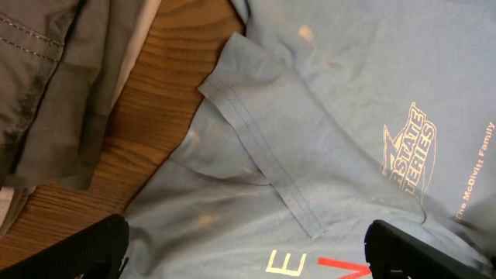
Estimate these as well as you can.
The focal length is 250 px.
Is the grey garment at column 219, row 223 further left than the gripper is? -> yep
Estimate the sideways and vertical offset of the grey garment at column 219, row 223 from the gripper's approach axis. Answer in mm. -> left by 24 mm, then down by 84 mm
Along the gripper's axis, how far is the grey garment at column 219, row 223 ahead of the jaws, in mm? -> 89 mm
